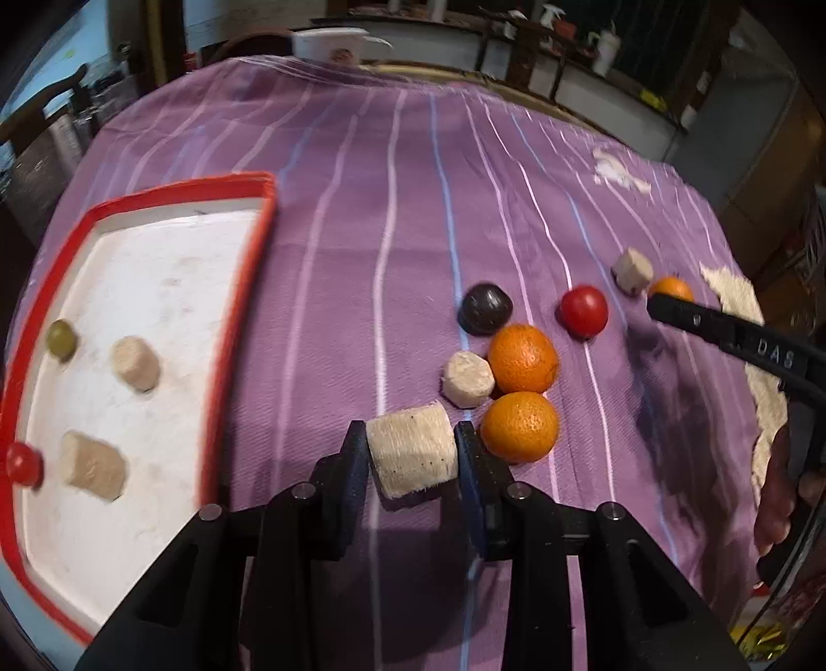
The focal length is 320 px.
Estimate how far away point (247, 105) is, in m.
0.268
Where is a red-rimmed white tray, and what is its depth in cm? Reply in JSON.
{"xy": [243, 289], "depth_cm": 13.2}
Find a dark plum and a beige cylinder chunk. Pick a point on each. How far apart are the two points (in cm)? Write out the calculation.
Dark plum: at (486, 309), depth ~ 15.6 cm
Beige cylinder chunk: at (413, 457), depth ~ 10.3 cm
Difference in the image plane ~ 6.7 cm
Depth difference = 15.6 - 10.3 = 5.3 cm
Straight-line distance = sqrt(difference in the image plane**2 + depth difference**2) = sqrt(6.7**2 + 5.3**2) = 8.5 cm
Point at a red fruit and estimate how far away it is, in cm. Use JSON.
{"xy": [584, 312], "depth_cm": 16.2}
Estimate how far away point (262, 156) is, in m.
0.219
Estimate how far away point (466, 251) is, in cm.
19.5
